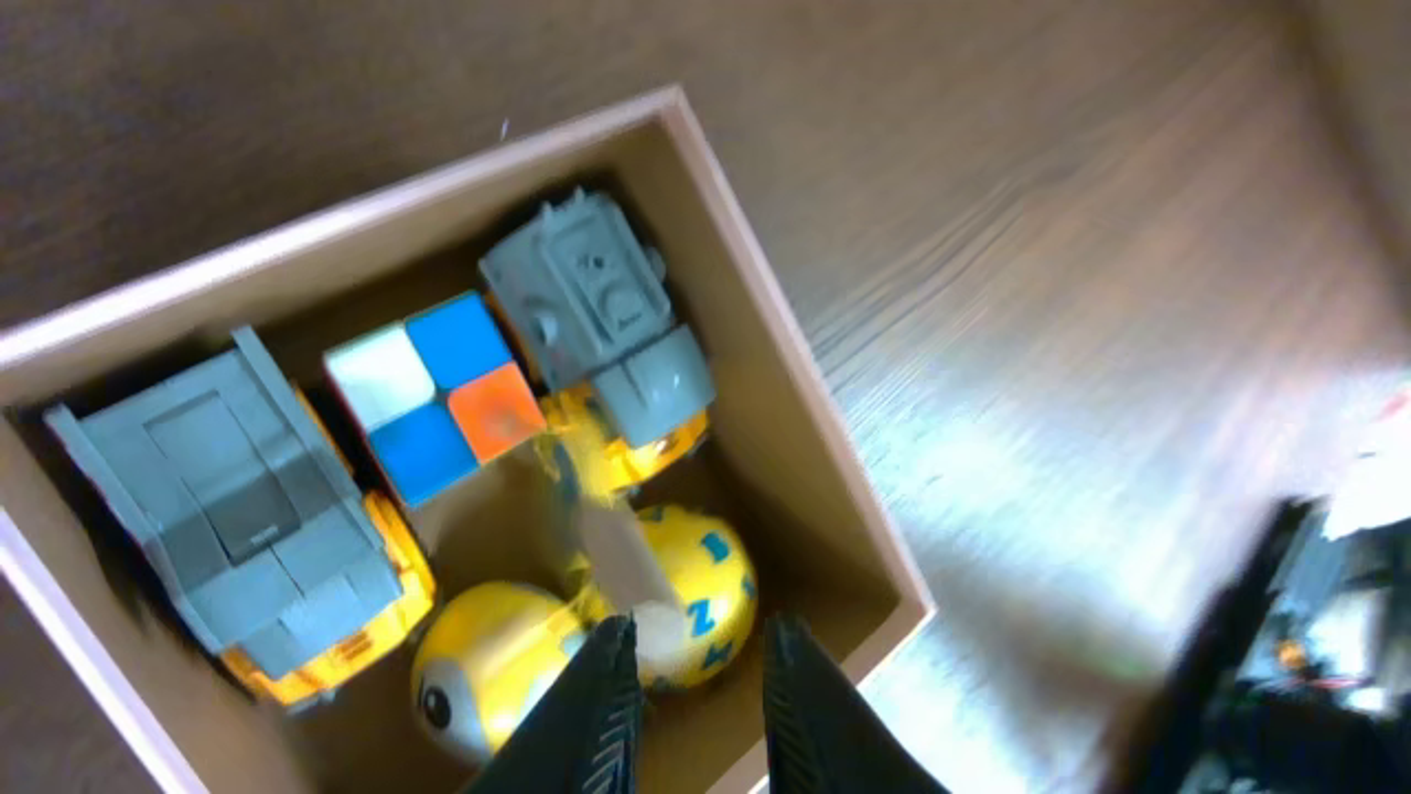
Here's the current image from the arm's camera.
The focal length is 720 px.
- Exceeds 4 in in width: the puzzle cube at (428, 378)? Yes or no?
- no
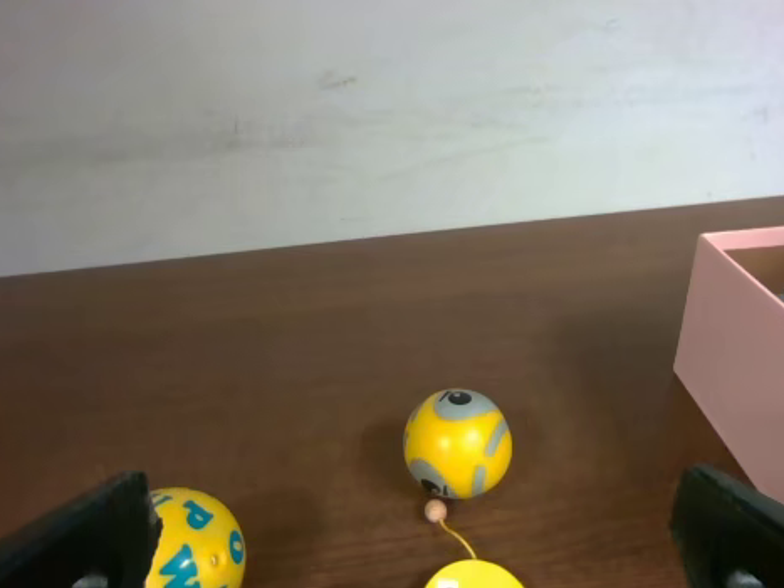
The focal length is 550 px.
- Exceeds 1.4 in in width: the yellow-and-grey ball at (457, 435)? Yes or no?
- yes
